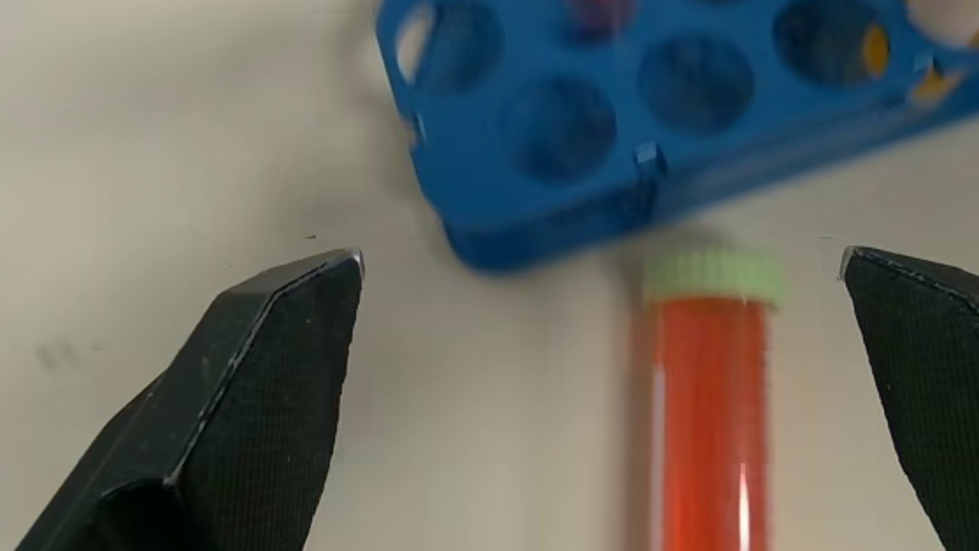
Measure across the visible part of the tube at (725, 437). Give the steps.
Actual span ≈ 2.6 cm
Edges: (653, 437), (767, 437)
Apparent span = 767 - 653 = 114 px
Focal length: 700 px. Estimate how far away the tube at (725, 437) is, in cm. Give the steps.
Depth = focal length * actual span / apparent span = 700 * 2.6 / 114 = 16.0 cm
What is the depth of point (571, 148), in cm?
17.4
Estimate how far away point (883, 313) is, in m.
0.091
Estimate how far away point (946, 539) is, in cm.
7.7
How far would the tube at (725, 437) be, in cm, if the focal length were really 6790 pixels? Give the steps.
Depth = focal length * actual span / apparent span = 6790 * 2.6 / 114 = 154.9 cm
